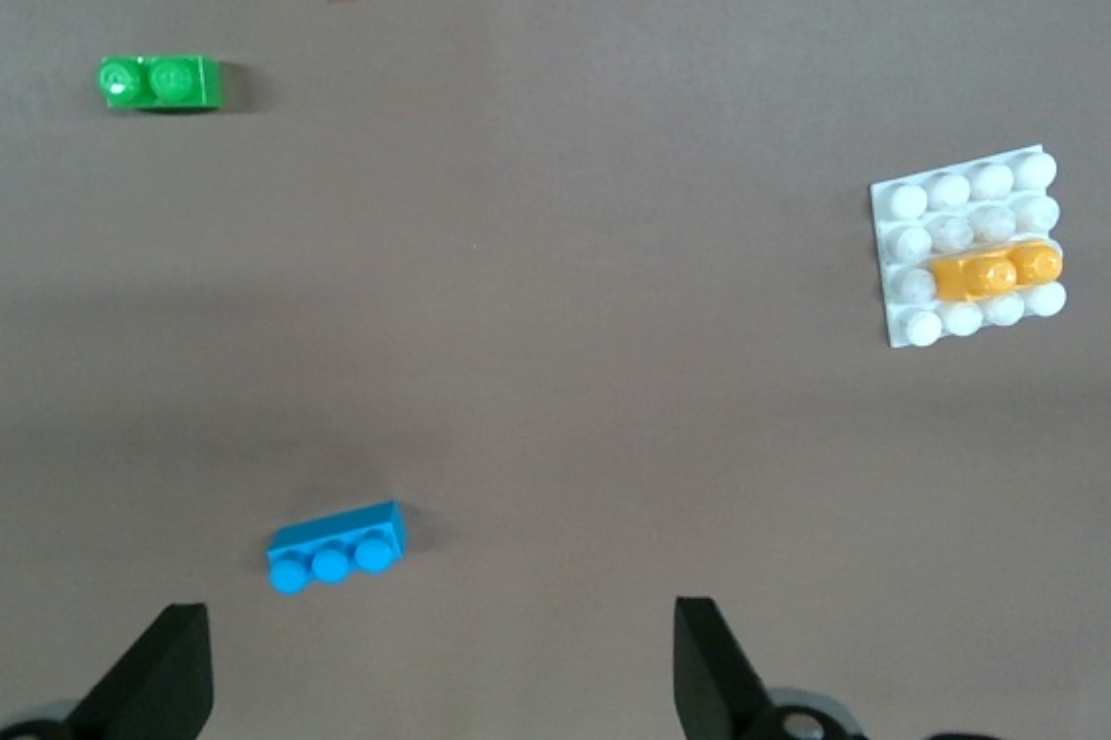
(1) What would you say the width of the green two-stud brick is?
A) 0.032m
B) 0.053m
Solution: A) 0.032m
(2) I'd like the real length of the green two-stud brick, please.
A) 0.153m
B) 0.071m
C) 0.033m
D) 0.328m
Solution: B) 0.071m
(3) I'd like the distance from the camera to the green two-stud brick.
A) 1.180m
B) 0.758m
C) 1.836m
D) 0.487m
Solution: D) 0.487m
